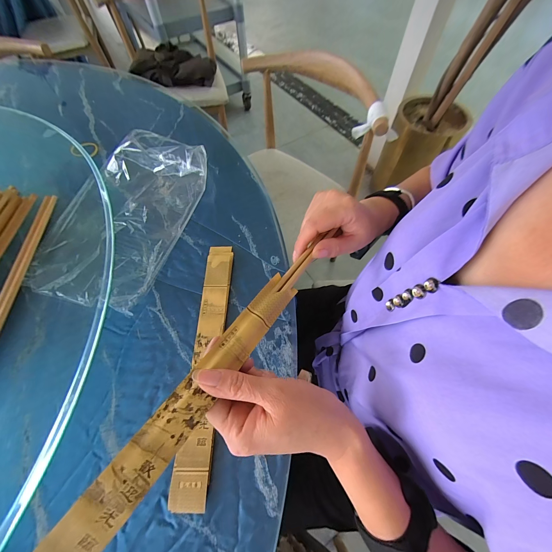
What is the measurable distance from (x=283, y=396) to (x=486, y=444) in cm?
12.4

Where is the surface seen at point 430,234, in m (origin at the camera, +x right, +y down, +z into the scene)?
(0.131, -0.035, 0.221)

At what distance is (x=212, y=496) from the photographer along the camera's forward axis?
23.8cm

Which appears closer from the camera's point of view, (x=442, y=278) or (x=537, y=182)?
(x=537, y=182)

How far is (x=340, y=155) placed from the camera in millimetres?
1568

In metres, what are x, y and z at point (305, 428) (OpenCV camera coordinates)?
(0.021, 0.107, 0.182)

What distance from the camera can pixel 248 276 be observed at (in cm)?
34.8

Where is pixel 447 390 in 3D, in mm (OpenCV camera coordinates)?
(115, 77, 175)

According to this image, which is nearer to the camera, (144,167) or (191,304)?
(191,304)

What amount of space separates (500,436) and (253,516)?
21.1 cm

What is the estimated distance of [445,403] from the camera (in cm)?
17.4

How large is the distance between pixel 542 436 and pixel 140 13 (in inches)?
85.08

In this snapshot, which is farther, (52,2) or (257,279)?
(52,2)

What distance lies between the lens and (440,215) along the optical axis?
0.22 metres

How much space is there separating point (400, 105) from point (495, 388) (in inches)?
52.28

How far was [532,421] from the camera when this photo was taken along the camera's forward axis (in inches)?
5.35

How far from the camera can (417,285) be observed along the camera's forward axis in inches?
8.55

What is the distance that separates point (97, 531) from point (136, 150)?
0.43 meters

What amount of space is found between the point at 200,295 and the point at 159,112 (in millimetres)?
438

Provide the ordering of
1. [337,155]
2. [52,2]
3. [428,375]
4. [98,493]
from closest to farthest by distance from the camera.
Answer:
1. [98,493]
2. [428,375]
3. [337,155]
4. [52,2]

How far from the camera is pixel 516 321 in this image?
0.14 m

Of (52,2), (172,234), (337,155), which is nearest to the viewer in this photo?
(172,234)

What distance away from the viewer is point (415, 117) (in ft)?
3.87
